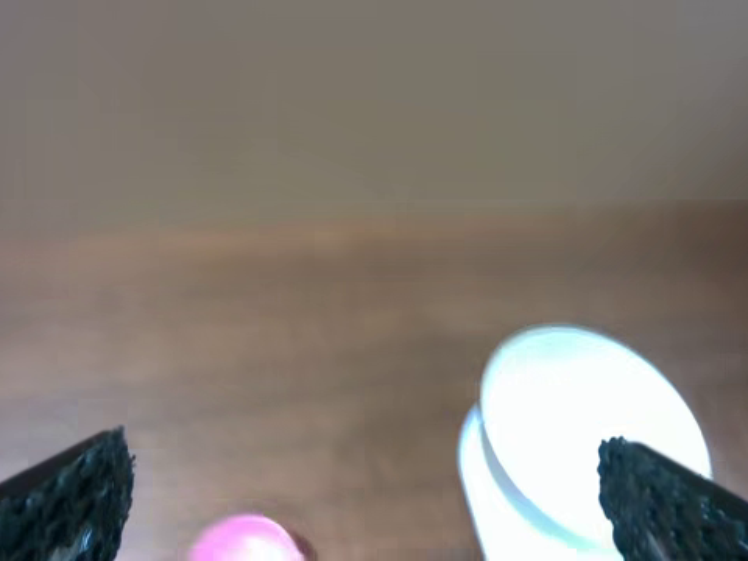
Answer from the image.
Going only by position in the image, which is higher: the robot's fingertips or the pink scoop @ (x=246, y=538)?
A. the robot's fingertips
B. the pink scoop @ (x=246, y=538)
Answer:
A.
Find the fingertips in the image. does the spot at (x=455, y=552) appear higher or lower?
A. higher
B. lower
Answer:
B.
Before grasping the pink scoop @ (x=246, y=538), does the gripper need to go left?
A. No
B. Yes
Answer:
B.
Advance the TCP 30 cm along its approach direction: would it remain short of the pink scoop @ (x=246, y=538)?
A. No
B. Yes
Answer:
A.
